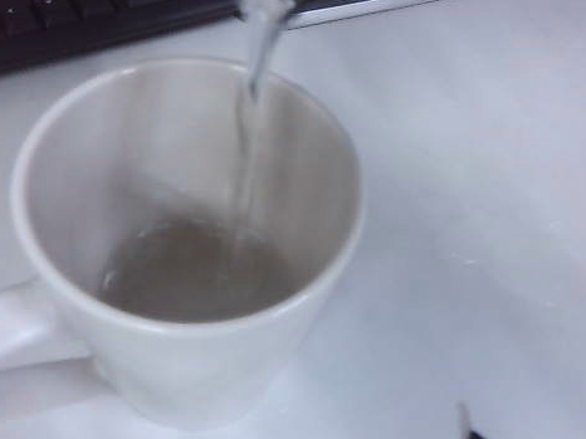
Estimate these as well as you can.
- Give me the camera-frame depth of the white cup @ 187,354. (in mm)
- 129 millimeters
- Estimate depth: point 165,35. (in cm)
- 33.6 centimeters
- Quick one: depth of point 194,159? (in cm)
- 18.4 centimeters
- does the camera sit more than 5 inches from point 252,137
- yes
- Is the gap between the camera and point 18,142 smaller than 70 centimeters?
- yes
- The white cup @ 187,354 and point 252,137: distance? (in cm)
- 7.3 centimeters
